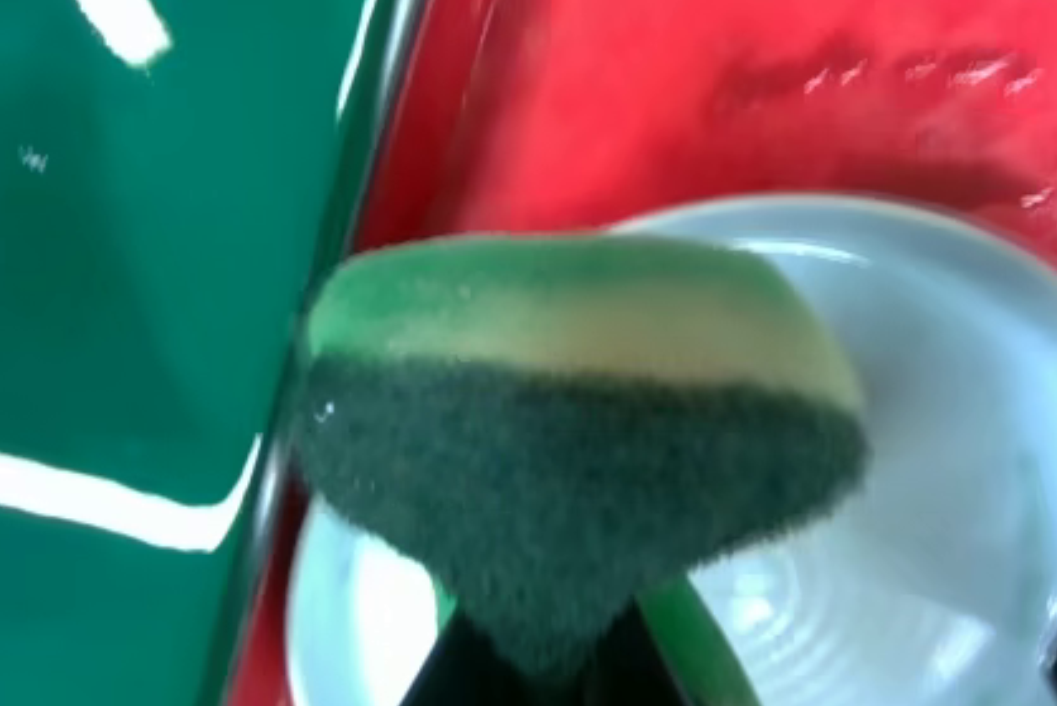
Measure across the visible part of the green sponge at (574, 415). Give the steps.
True span ~ 3.8 cm
Endpoints: (458, 242), (679, 572)
Span in pixels = sqrt((679 - 458)**2 + (572 - 242)**2) = 397 px
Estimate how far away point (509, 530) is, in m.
0.072
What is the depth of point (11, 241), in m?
0.148
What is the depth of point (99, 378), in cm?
15.8
